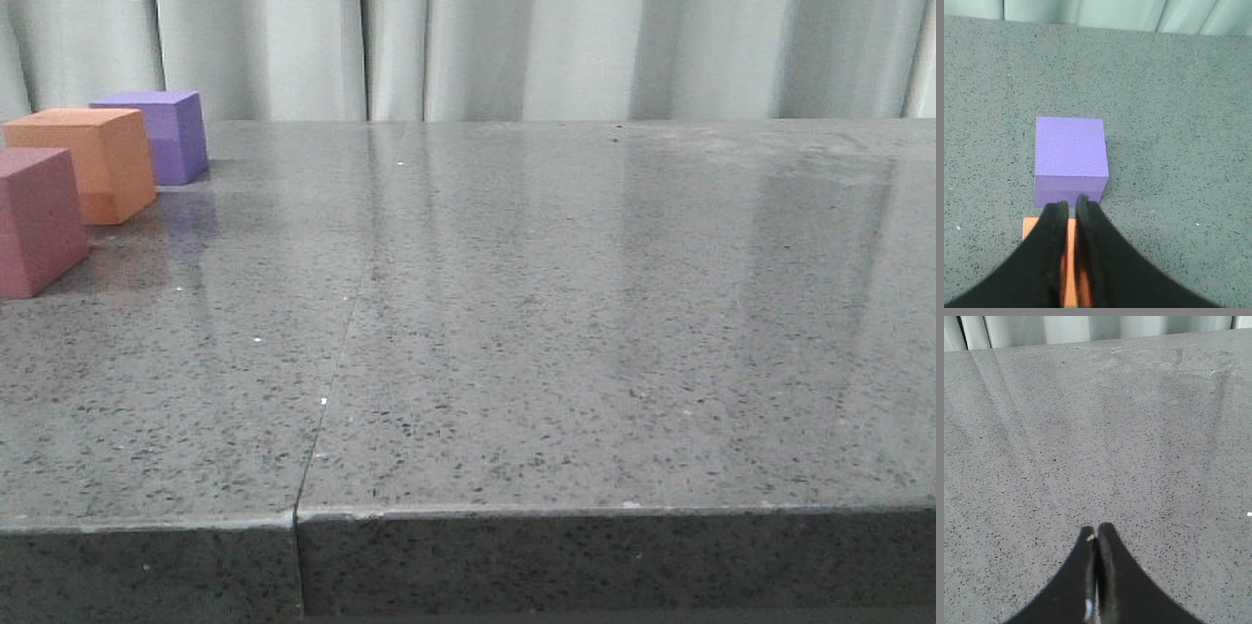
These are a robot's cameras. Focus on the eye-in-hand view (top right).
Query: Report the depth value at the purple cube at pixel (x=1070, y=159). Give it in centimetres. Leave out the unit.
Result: 29.3
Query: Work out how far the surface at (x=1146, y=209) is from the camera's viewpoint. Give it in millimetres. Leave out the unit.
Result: 349
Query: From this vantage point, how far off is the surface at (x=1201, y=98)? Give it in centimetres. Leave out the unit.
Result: 44.5
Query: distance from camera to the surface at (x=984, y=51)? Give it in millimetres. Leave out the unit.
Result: 432
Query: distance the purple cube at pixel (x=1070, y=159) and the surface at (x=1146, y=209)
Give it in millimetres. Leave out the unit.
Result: 100
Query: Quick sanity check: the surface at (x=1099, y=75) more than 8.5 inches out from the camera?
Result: yep
